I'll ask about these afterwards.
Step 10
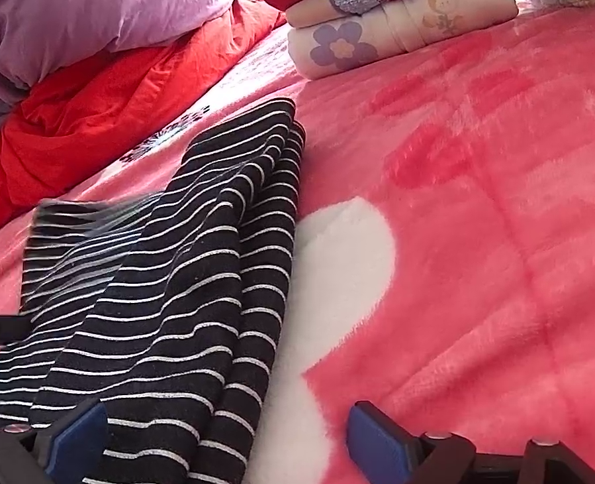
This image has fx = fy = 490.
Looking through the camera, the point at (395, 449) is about 9.8 centimeters away.
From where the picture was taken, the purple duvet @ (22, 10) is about 48.6 centimeters away.
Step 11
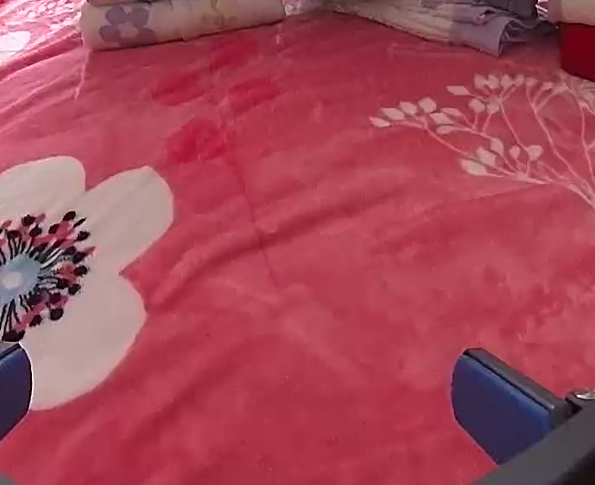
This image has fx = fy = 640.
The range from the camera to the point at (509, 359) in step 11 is 30.9 centimeters.
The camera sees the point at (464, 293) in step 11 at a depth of 34.3 centimeters.
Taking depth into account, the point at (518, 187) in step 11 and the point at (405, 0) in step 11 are 23.8 centimeters apart.
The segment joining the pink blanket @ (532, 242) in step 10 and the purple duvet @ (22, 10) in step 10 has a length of 59.4 centimeters.
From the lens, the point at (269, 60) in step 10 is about 59.3 centimeters away.
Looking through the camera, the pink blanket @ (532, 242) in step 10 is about 16.4 centimeters away.
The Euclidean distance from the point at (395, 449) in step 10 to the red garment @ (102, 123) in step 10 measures 55.2 centimeters.
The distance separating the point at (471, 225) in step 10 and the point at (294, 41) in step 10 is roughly 28.2 centimeters.
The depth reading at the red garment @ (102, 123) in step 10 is 55.0 centimeters.
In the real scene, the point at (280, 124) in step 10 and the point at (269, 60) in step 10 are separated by 35.9 centimeters, point to point.
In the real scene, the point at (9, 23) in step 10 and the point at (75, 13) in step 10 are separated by 9.0 centimeters, point to point.
